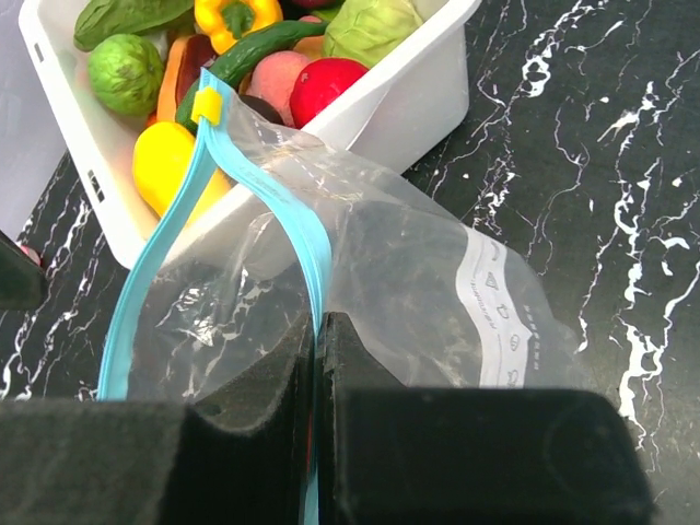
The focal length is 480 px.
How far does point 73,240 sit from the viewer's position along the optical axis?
0.576 m

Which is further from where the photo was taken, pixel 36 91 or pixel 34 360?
pixel 36 91

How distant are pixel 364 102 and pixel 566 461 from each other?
294mm

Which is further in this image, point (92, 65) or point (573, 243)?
point (92, 65)

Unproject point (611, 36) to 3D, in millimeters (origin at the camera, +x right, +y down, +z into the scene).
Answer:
(224, -193, 406)

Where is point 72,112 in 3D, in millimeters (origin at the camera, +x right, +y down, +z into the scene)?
(-241, -131, 407)

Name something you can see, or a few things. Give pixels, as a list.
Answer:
- yellow slider (206,106)

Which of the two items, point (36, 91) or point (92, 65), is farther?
point (36, 91)

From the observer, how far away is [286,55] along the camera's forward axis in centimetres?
39.4

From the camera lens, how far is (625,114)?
0.381 meters

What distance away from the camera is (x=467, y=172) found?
0.414 m

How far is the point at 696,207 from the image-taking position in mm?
340

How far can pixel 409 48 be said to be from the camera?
0.294 metres

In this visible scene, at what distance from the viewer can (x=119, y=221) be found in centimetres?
33.9

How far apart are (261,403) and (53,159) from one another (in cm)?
70.2

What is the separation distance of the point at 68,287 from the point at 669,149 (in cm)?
61.8

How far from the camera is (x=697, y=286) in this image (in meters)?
0.324

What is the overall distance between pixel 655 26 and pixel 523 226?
20.4cm
